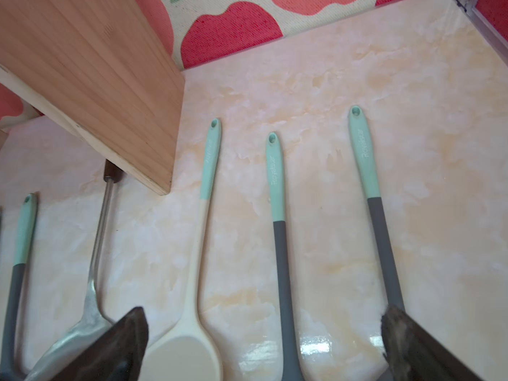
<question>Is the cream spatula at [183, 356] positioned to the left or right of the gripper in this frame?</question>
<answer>Left</answer>
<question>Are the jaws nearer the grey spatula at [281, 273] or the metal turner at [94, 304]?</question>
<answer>The grey spatula</answer>
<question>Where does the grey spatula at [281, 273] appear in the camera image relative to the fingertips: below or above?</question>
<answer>Above</answer>
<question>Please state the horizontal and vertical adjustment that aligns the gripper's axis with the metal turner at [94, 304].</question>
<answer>Left by 17.9 cm / down by 13.4 cm</answer>
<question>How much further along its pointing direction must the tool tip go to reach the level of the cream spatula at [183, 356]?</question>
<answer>5.9 cm</answer>
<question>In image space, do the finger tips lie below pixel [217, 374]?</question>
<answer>No</answer>
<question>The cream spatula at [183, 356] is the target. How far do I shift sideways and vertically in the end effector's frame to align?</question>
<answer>Left by 6.8 cm / down by 12.8 cm</answer>
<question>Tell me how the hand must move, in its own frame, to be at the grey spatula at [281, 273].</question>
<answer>Right by 1.6 cm / down by 7.2 cm / forward by 9.2 cm</answer>
